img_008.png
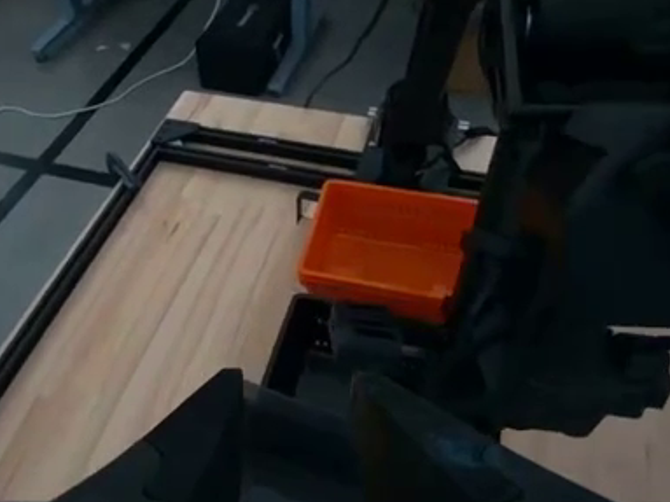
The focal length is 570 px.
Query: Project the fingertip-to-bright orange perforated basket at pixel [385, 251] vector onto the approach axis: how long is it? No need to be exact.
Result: approximately 41 cm
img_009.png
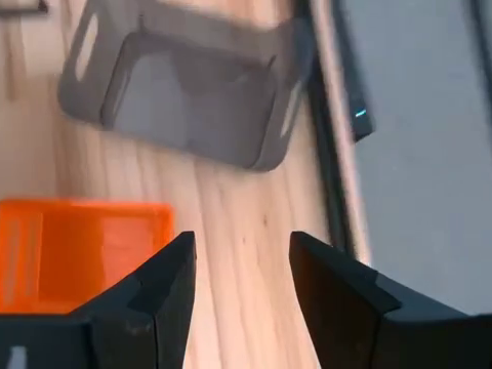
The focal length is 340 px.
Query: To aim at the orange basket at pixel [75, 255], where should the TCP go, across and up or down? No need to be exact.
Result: left by 16 cm, down by 13 cm
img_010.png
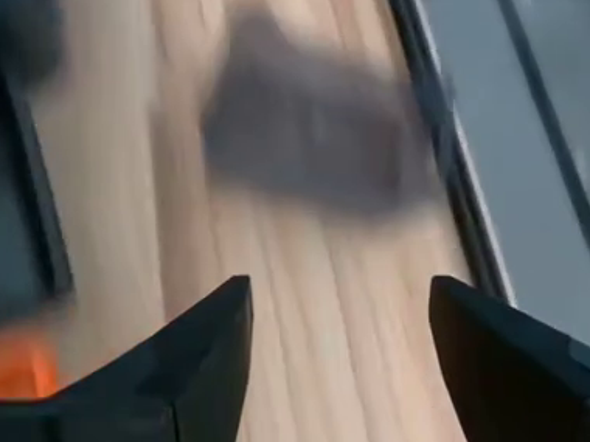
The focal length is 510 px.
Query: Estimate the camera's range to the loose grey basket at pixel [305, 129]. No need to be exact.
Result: approximately 47 cm
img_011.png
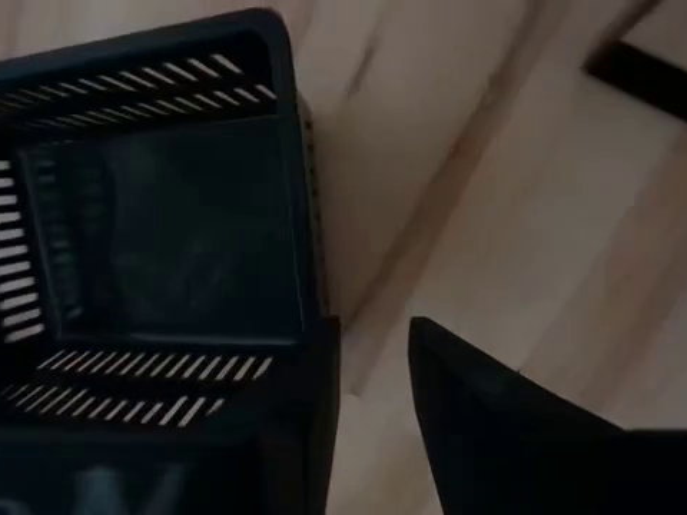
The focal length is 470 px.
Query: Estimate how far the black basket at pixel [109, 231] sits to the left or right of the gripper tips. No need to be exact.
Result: left by 10 cm
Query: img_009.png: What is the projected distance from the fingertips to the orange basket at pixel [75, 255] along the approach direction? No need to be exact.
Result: approximately 20 cm
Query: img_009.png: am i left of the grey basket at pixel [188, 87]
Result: nope
